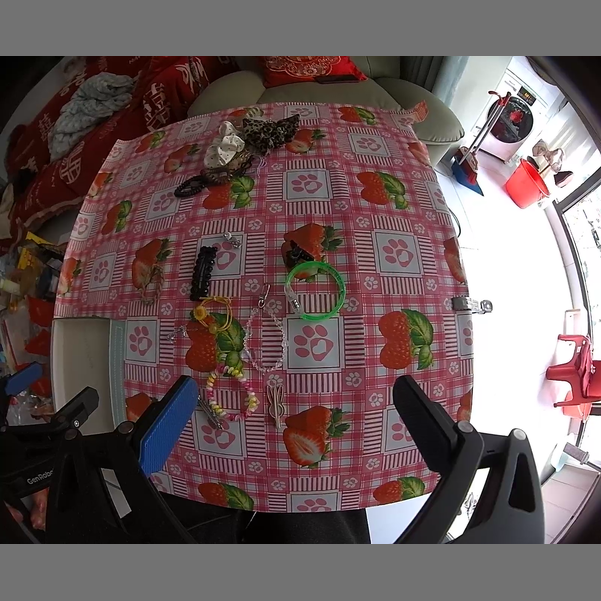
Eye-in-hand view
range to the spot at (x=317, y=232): 0.313 m
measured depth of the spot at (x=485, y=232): 0.949 m
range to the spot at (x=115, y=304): 0.307 m
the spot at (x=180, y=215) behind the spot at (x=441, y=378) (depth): 0.059 m
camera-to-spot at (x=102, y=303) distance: 0.307 m
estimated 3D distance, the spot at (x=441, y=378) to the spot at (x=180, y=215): 0.478 m
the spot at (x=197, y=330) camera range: 0.293 m
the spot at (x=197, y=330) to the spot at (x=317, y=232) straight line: 0.215 m
